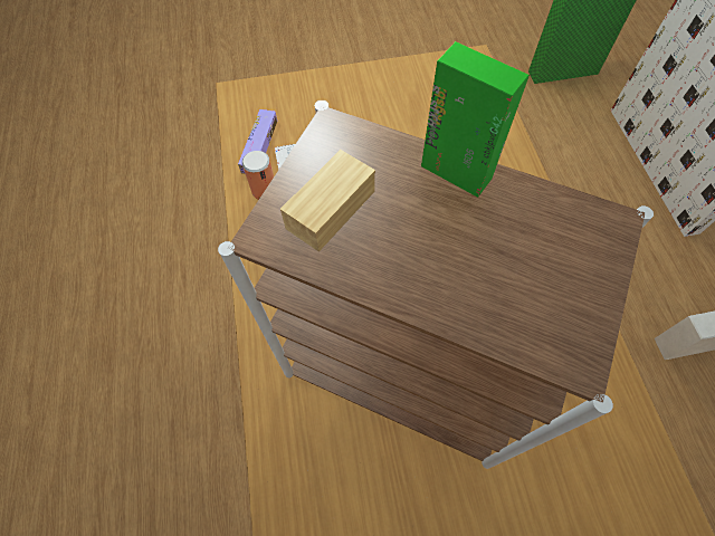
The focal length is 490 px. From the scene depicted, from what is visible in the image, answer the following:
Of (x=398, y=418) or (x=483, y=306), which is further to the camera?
(x=398, y=418)

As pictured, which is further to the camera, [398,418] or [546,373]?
[398,418]

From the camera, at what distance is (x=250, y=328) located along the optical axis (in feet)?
3.652

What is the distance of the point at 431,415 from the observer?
88.0 centimetres

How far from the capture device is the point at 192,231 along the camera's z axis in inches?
83.57

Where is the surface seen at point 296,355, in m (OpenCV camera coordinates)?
(-0.115, 0.166, 0.936)

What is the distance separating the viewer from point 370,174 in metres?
0.580

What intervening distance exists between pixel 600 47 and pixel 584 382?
2.396 m

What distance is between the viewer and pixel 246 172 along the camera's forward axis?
3.888 ft

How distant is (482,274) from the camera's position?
56.5 cm

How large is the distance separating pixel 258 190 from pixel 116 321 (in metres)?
1.065

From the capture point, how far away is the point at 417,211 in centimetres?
60.6

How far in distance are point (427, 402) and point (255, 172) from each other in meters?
0.659

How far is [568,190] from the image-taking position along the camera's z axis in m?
0.618

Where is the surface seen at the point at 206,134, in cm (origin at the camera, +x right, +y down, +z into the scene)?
(-72.7, -64.0, 237.7)

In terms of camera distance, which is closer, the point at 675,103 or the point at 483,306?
the point at 483,306

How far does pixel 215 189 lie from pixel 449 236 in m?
1.827

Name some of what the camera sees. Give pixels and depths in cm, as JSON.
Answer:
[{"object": "can", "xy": [257, 172], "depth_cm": 117.3}, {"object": "box", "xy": [260, 134], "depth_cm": 133.0}, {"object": "block", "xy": [329, 200], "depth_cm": 56.4}]
